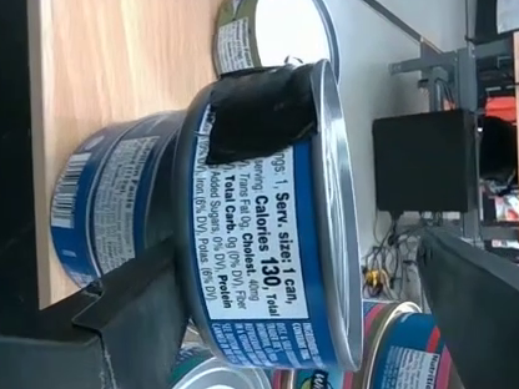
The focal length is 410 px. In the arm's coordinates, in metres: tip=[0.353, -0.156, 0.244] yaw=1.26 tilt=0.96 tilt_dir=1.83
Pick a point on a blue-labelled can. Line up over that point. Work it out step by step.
Blue-labelled can: pixel (261, 228)
Spot straight below the gripper: (8, 232)
Gap right in the picture ≈ -0.026 m (as if seen from straight overhead; perspective puts the point's pixel right of the landing spot)
Gap up in the picture ≈ 0.006 m
Picture right, in the arm's axes = (cos(yaw), sin(yaw)) = (cos(1.26), sin(1.26)) = (0.306, 0.952)
Picture up, in the arm's axes = (-sin(yaw), cos(yaw)) = (-0.952, 0.306)
Move = gap right * picture right + gap up * picture up = -0.026 * (0.306, 0.952) + 0.006 * (-0.952, 0.306) = (-0.014, -0.023) m
New position = tip + move = (0.353, -0.156) + (-0.014, -0.023) = (0.339, -0.179) m
Length of the move = sqrt((-0.014)^2 + (-0.023)^2) = 0.027 m
Lined up before the move (within 0.02 m)? 0.027 >= 0.02, so no
